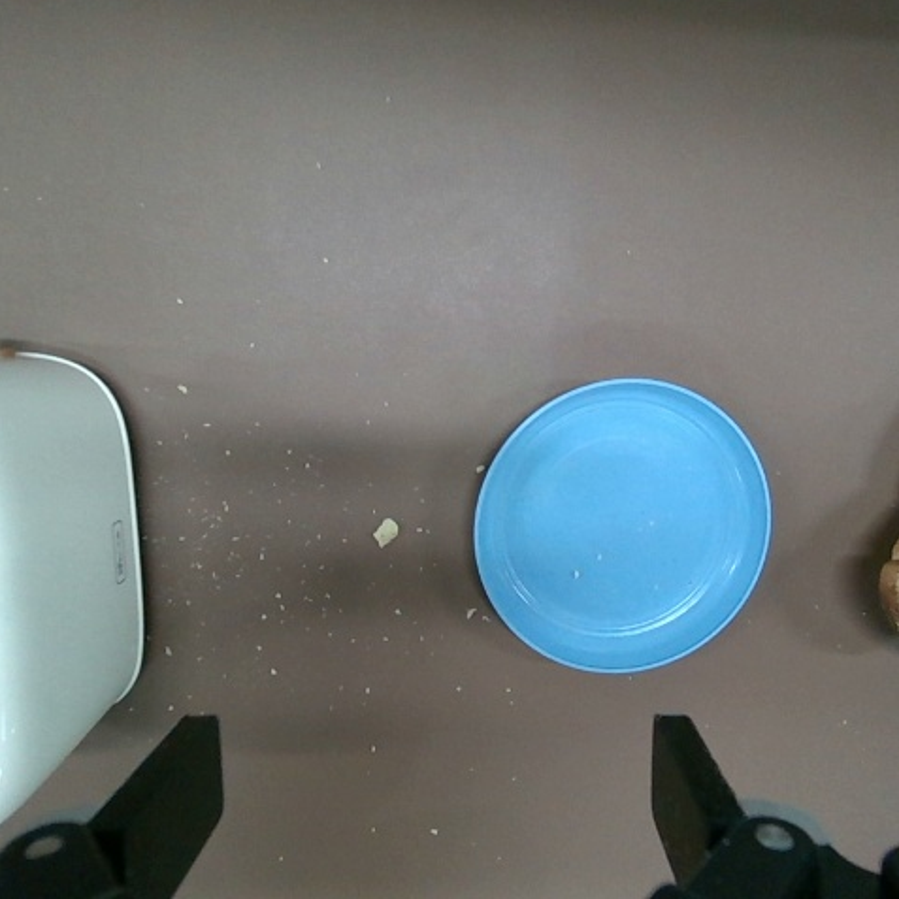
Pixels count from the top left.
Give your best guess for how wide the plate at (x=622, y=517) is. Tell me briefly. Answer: Approximately 7.7 in.
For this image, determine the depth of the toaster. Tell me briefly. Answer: 12.6 in.
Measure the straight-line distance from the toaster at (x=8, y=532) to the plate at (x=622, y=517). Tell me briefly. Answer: Somewhere around 13.7 in.
